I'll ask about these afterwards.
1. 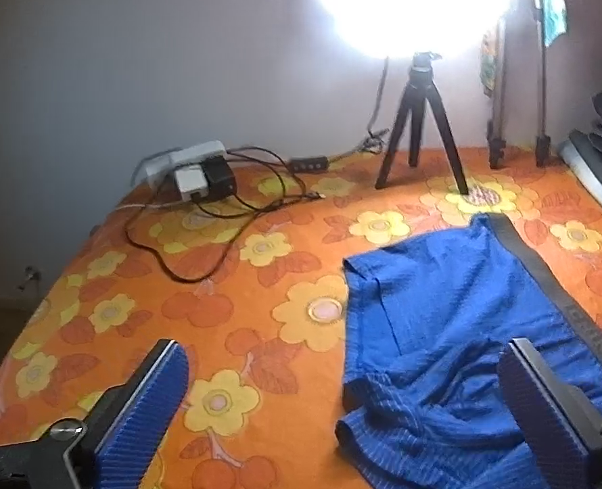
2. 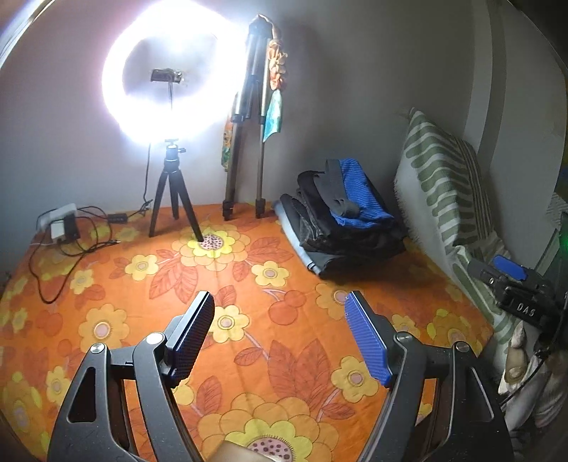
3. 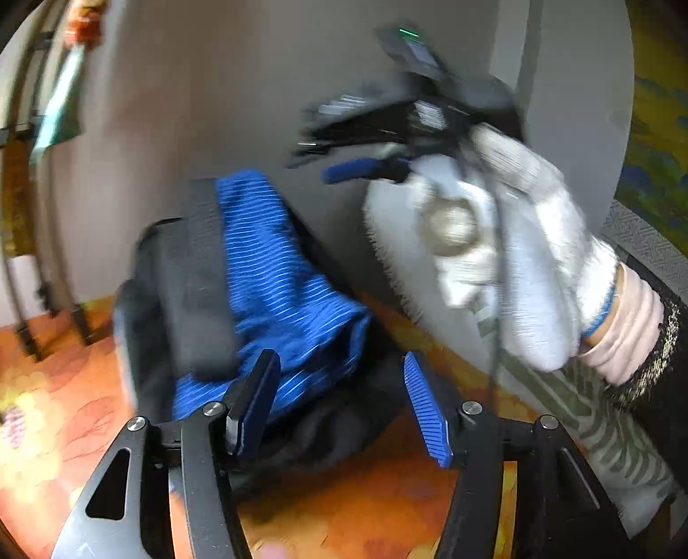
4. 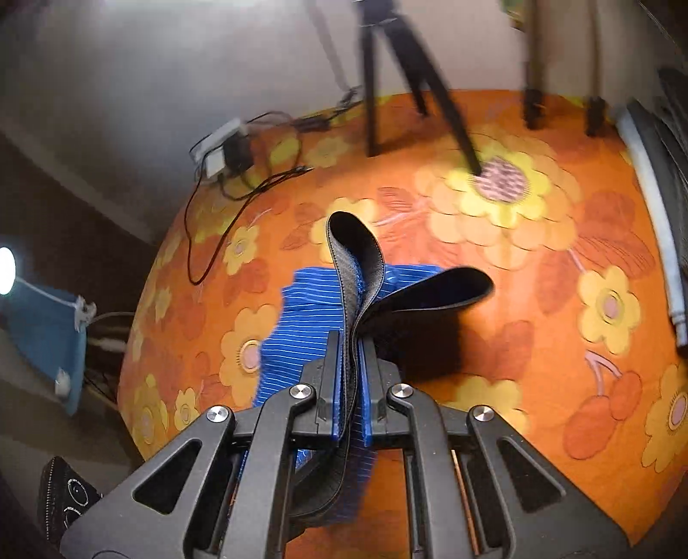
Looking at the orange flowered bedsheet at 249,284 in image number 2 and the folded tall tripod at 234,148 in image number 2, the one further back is the folded tall tripod.
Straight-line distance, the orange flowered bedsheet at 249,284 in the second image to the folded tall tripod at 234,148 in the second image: 310 millimeters.
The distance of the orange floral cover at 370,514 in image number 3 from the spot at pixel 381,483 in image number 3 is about 30 millimeters.
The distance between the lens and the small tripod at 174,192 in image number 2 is 431 millimeters.
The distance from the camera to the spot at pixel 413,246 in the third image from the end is 590 millimeters.
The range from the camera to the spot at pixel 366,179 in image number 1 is 628 millimeters.
